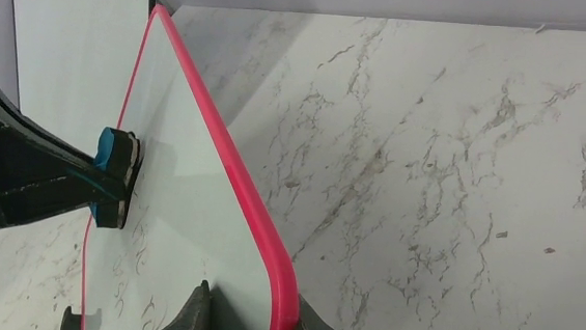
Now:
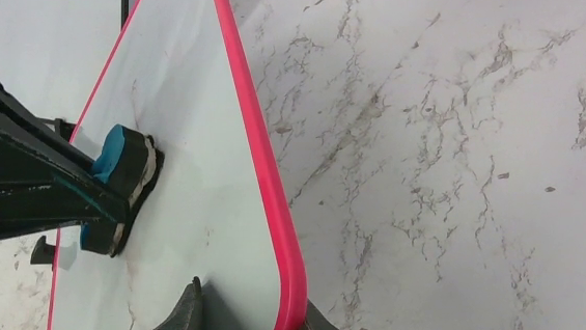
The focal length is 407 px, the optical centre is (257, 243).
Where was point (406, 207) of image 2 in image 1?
[402, 264]
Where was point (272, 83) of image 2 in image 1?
[285, 138]
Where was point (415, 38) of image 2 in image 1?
[420, 94]
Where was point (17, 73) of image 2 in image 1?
[66, 132]
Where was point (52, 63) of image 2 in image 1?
[93, 124]
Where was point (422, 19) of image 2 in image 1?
[428, 74]
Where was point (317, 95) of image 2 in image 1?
[325, 151]
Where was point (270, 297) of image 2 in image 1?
moved
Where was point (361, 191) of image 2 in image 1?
[360, 247]
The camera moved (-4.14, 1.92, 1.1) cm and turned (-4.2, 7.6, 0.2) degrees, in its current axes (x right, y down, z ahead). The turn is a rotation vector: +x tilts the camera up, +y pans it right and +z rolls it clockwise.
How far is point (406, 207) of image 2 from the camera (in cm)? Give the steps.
Same point in image 1: (402, 264)
Lens distortion: small
With the camera's turn undone = (402, 264) rotated by (4.2, -7.6, -0.2) degrees = (343, 233)
Disparity in x = 343 - 406 = -63 px
Pixels from centre = 343 - 257 = 86 px
Depth = (focal length · move right - pixels from centre · move ahead) / disparity = (407 · (-4.14) - 86 · 1.1) / (-63) = (-1684.98 - 94.6) / (-63) = -1779.58 / (-63) = 28.2 cm
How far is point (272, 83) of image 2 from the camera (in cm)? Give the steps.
Same point in image 1: (285, 138)
Lens distortion: small
With the camera's turn undone = (285, 138) rotated by (4.2, -7.6, -0.2) degrees = (231, 105)
Disparity in x = 231 - 272 = -41 px
Pixels from centre = 231 - 257 = -26 px
Depth = (focal length · move right - pixels from centre · move ahead) / disparity = (407 · (-4.14) - (-26) · 1.1) / (-41) = (-1684.98 - (-28.6)) / (-41) = -1656.38 / (-41) = 40.4 cm
